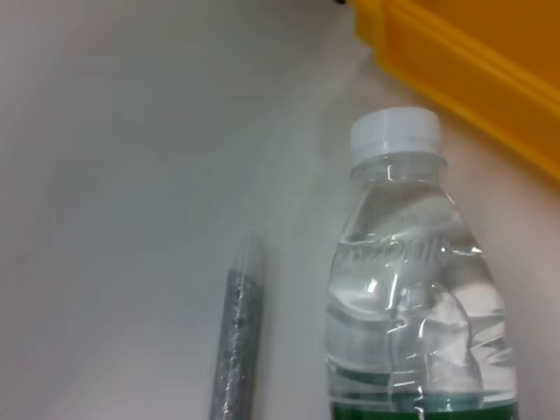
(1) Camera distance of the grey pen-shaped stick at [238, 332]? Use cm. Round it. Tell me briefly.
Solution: Roughly 21 centimeters from the viewpoint.
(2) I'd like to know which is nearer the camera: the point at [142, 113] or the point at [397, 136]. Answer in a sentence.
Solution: That's the point at [397, 136].
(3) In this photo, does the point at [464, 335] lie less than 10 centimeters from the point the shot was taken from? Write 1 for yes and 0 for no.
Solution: 0
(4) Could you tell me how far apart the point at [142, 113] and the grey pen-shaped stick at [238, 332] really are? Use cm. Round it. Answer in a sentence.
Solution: I'd say 11 centimeters.
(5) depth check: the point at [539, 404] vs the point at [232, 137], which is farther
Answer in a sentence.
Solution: It would be the point at [232, 137].
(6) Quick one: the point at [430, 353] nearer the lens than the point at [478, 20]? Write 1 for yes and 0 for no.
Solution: 1
